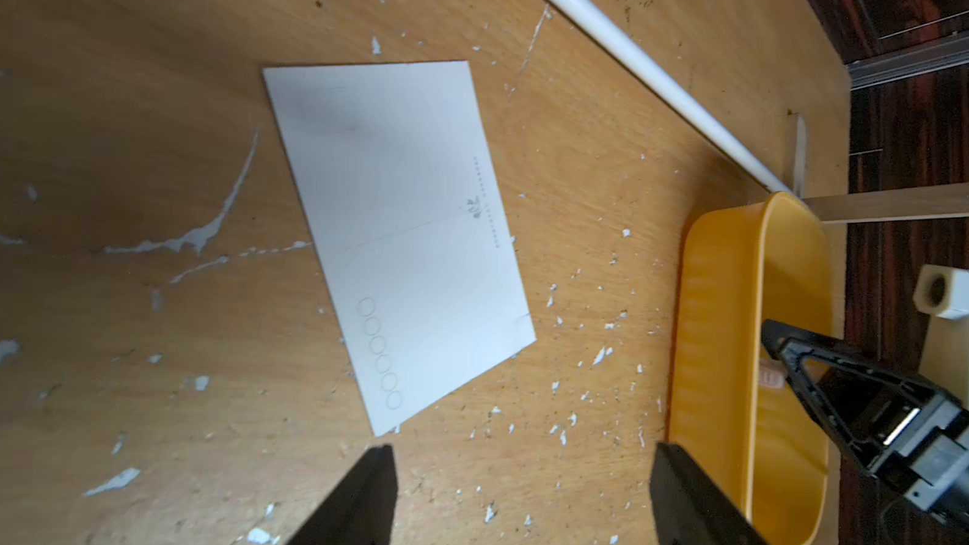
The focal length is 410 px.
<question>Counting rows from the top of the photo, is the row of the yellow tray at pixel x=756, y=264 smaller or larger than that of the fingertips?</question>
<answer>Smaller</answer>
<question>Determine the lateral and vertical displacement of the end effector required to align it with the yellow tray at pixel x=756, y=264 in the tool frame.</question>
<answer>159 mm to the right, then 52 mm down</answer>
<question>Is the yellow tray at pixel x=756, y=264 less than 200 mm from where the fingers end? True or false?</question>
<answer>False</answer>
